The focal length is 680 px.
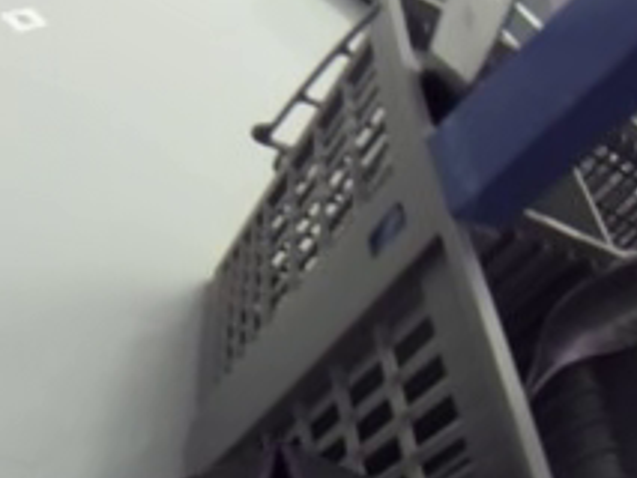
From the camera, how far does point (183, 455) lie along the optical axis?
184 mm

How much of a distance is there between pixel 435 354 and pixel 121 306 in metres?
0.13

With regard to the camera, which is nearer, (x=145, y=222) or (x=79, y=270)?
(x=79, y=270)

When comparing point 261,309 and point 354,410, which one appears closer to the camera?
point 354,410

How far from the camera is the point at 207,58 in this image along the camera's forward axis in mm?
317

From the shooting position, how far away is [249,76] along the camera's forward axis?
0.32 meters

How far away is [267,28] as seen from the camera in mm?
365

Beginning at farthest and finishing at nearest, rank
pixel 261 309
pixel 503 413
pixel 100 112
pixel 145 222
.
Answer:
pixel 100 112
pixel 145 222
pixel 261 309
pixel 503 413

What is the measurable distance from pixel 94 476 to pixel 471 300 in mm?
120

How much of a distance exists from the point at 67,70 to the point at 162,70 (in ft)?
0.15

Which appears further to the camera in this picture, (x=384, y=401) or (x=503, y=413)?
(x=384, y=401)

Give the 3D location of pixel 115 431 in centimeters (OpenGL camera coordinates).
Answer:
(-5.7, -5.4, -17.8)

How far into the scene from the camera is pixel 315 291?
0.14 meters

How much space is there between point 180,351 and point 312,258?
81mm

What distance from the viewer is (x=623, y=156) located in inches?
8.59

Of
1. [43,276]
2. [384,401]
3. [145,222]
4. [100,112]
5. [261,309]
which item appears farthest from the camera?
[100,112]

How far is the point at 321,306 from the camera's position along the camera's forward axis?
0.427 feet

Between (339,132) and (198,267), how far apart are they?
0.10m

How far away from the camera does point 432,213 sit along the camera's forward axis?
0.11m

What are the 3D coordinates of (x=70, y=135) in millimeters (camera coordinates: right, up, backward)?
(-92, 40, -240)

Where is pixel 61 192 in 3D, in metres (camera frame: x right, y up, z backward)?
(-0.088, 0.017, -0.221)

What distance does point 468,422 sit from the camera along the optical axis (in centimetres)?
9.4

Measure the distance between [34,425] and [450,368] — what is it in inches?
4.75
